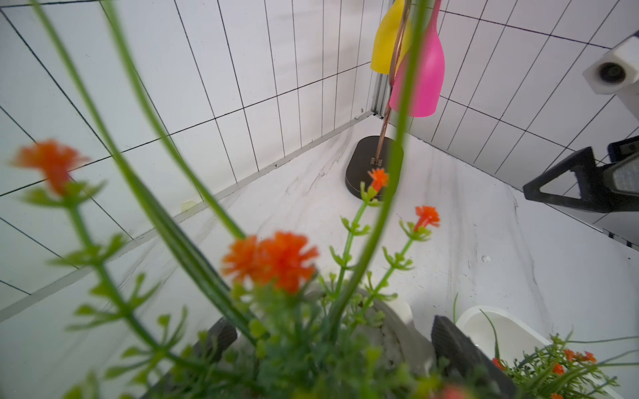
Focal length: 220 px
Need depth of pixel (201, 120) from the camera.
38.8 cm
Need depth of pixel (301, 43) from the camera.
45.1 cm
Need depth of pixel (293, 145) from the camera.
57.7 cm
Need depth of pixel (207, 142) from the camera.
41.7 cm
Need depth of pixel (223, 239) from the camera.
38.9 cm
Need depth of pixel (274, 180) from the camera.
48.9 cm
